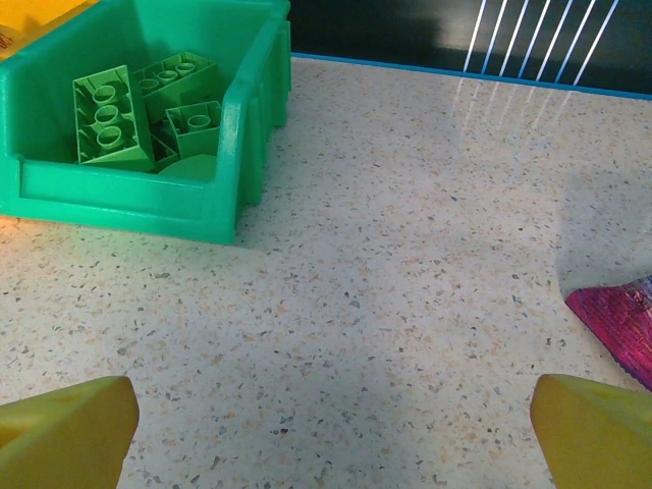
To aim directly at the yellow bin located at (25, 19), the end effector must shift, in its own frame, up.
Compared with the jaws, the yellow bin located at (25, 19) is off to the left.
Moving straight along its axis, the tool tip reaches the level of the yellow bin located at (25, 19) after 26 cm.
